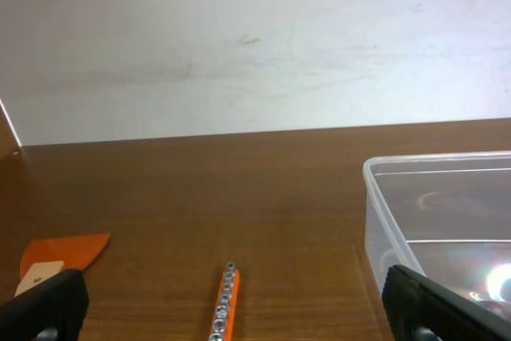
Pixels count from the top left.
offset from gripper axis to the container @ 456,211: right by 222 millimetres and down by 101 millimetres
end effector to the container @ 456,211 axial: 196 millimetres
